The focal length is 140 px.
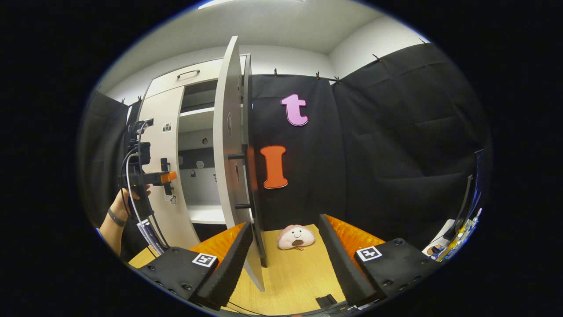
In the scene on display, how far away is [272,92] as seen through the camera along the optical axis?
970 millimetres

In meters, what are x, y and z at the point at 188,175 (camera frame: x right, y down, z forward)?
(-0.552, 0.093, 0.699)

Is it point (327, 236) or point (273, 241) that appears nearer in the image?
point (327, 236)

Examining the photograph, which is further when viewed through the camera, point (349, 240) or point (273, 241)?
point (273, 241)

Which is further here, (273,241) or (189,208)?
(273,241)

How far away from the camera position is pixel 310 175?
3.290ft

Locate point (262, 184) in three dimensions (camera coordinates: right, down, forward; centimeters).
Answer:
(-13.9, 17.8, 95.8)

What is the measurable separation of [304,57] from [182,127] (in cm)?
152.2

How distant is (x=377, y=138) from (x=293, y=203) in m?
0.78

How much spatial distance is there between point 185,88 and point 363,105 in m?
1.05

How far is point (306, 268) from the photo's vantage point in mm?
500

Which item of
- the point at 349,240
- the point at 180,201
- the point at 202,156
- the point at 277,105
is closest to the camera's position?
the point at 349,240

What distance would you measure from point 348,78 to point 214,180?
1.28m

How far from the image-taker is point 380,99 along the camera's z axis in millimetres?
650

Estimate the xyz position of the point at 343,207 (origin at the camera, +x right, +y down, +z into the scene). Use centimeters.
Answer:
(48.5, 40.7, 99.7)

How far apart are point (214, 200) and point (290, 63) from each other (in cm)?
148.5

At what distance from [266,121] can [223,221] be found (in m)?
0.78

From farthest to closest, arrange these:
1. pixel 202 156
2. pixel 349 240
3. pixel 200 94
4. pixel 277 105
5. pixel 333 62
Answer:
pixel 333 62 → pixel 277 105 → pixel 202 156 → pixel 200 94 → pixel 349 240

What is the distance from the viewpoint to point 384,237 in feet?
2.00

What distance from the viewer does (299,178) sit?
99.4 cm

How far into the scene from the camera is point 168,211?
0.40 m

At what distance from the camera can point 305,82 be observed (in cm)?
100.7

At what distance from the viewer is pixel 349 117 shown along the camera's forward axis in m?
0.93
